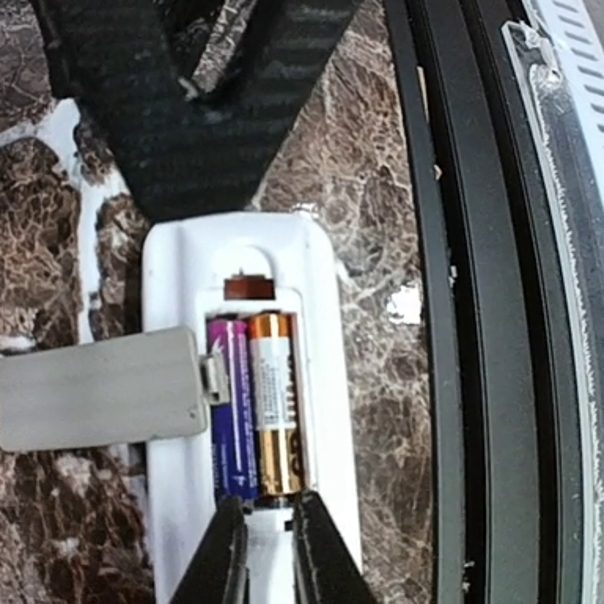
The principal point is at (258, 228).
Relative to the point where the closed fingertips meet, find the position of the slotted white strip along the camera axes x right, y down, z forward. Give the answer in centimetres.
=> (14.7, -16.9, 13.8)
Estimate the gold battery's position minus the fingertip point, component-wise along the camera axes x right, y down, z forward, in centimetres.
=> (0.0, -2.8, 2.9)
